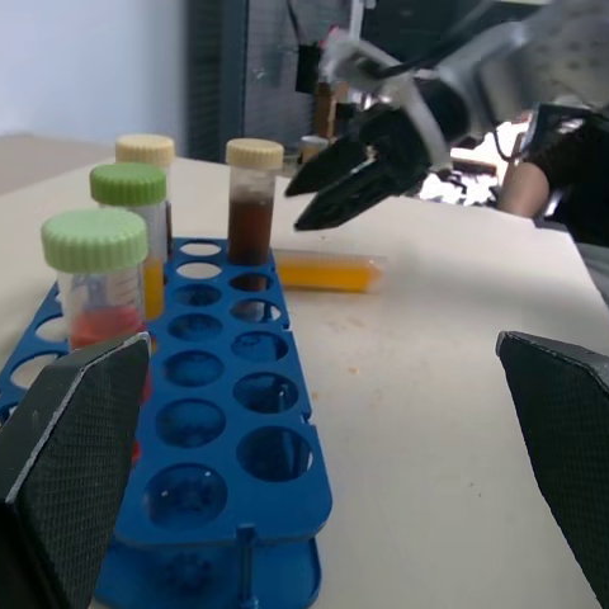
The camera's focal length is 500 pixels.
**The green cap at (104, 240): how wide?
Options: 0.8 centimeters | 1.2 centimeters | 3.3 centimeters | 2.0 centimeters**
3.3 centimeters

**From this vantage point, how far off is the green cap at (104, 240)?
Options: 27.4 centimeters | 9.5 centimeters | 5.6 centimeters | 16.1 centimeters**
16.1 centimeters

